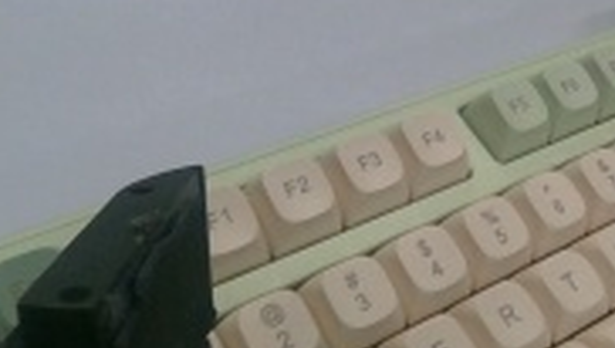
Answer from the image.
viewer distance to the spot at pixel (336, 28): 26.0 centimeters
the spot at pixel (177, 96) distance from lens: 22.9 centimeters
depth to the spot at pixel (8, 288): 13.0 centimeters
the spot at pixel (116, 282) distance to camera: 7.4 centimeters
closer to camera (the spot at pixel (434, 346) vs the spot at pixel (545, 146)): the spot at pixel (434, 346)
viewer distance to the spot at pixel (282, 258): 16.0 centimeters
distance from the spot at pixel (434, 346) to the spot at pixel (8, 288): 8.1 centimeters
